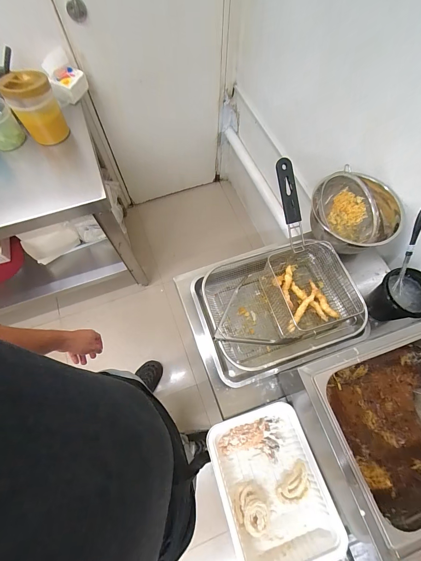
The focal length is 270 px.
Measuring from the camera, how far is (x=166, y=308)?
155.0 cm

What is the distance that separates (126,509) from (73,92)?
4.422ft

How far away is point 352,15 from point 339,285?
2.979 ft

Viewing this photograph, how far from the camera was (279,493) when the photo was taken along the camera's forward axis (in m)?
0.54

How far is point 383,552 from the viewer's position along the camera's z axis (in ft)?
1.30

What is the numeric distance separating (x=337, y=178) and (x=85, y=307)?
140.3 centimetres

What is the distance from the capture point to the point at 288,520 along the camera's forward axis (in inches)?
20.75

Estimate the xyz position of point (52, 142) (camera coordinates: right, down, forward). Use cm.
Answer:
(-57.6, -50.2, 97.6)

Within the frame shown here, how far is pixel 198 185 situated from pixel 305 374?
5.333 ft

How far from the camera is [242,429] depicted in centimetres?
59.3

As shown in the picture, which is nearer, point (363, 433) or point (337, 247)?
point (363, 433)

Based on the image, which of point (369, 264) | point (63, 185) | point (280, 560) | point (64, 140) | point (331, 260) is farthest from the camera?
point (63, 185)

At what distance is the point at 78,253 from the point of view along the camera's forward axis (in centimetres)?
146.2

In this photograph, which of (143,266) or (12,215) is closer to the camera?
(12,215)

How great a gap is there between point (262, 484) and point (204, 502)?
0.90 metres

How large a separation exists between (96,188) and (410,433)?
1.23m

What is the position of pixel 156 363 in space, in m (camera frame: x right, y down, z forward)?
(-0.276, 0.426, 1.381)

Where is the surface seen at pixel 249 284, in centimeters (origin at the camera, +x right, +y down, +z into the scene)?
(10.8, 1.1, 74.5)

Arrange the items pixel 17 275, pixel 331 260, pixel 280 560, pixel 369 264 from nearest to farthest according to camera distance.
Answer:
pixel 280 560
pixel 331 260
pixel 369 264
pixel 17 275

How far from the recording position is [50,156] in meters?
1.03

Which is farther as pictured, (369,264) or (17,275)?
(17,275)

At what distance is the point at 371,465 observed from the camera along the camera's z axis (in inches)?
19.39

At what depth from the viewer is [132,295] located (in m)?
1.58
